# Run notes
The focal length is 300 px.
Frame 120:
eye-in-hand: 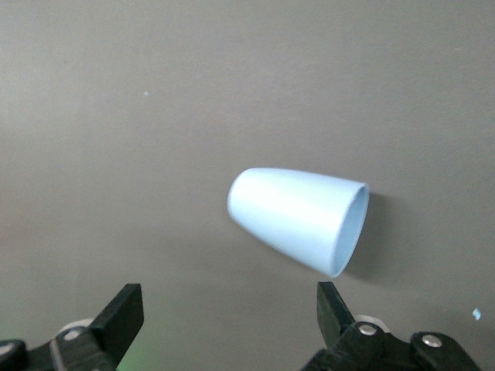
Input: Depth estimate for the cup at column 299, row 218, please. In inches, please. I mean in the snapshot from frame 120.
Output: 8.8 in
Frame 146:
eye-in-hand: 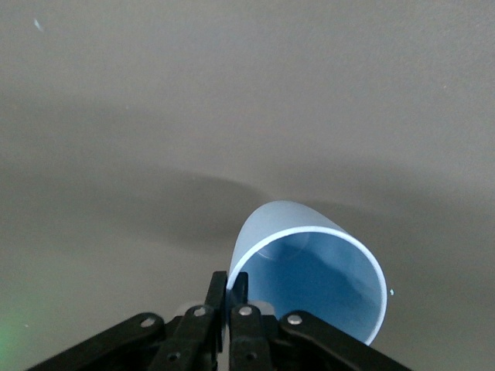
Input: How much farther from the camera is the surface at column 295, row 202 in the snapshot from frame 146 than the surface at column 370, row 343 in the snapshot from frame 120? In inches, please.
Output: 7.3 in
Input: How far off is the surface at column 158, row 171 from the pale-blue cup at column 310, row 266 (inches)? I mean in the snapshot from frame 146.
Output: 6.4 in
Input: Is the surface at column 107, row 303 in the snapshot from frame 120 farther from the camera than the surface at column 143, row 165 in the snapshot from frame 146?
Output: yep
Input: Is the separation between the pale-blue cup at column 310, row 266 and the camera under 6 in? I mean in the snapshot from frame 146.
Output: nope
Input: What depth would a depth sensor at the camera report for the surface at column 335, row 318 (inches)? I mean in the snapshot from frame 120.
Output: 4.6 in
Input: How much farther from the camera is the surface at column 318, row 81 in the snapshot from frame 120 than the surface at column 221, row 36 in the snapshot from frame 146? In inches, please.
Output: 1.8 in
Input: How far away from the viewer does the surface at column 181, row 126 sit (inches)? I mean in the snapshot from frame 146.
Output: 10.5 in
